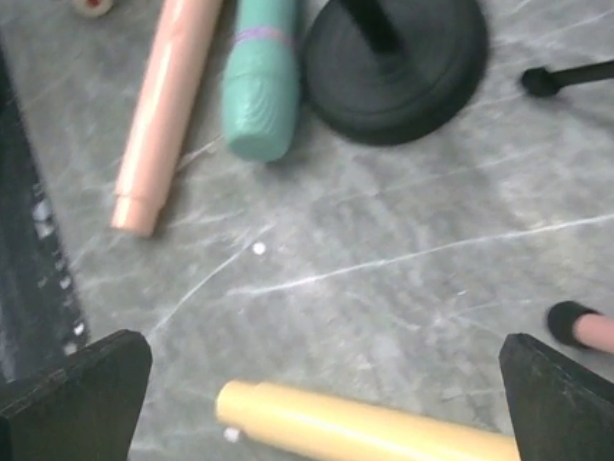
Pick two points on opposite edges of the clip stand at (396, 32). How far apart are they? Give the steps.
Real size ≈ 10.6 cm
Opposite edges: (305, 41), (486, 25)
Apparent size = √((486 - 305)² + (41 - 25)²) = 182 px
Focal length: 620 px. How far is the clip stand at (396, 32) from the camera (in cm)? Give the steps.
Distance from the camera = focal length · real size / apparent size = 620 · 10.6 / 182 = 36.1 cm
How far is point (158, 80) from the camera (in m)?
0.39
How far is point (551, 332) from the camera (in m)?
0.28
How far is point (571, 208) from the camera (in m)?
0.30
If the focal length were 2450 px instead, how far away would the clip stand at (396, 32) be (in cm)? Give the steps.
Distance from the camera = focal length · real size / apparent size = 2450 · 10.6 / 182 = 142.7 cm
